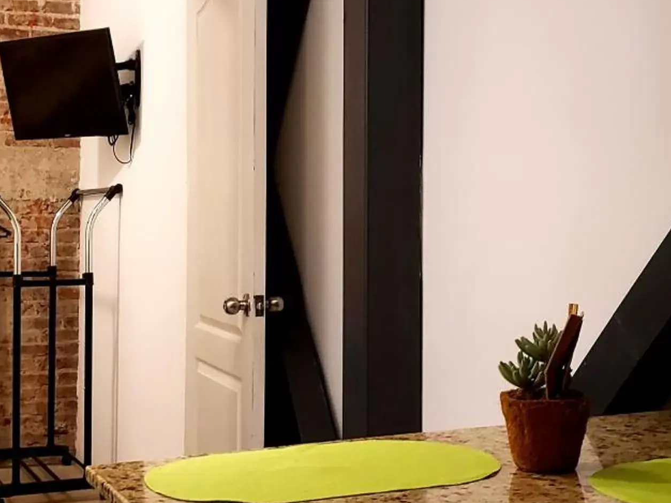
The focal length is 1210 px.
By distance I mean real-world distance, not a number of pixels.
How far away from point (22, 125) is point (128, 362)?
1.18 m

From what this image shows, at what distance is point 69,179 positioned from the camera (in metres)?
6.31

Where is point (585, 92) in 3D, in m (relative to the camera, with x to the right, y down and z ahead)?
(0.50, -0.32, 2.40)

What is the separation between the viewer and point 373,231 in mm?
3076

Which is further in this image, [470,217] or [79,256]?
[79,256]

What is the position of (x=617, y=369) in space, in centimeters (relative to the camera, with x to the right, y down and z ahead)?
(50, 21, 214)

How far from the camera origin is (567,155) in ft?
8.10

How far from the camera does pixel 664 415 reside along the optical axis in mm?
1986

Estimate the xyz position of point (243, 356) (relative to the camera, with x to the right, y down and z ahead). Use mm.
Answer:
(-271, 312, 3593)

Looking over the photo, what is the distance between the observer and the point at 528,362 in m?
1.54

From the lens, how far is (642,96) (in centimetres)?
223

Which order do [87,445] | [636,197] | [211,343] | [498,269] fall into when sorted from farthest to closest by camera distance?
[87,445]
[211,343]
[498,269]
[636,197]

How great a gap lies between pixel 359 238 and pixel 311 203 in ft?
2.20

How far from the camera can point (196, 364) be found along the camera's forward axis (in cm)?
411

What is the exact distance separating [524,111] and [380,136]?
544 mm

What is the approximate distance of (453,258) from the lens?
2.91 meters

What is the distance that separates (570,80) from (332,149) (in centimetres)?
120

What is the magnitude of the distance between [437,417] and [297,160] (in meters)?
1.20

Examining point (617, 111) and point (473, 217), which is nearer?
point (617, 111)

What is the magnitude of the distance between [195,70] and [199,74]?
0.21 ft

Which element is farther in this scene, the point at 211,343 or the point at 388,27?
the point at 211,343

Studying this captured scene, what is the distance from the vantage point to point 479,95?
9.19 ft

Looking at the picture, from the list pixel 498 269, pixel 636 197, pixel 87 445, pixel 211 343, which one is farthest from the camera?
pixel 87 445
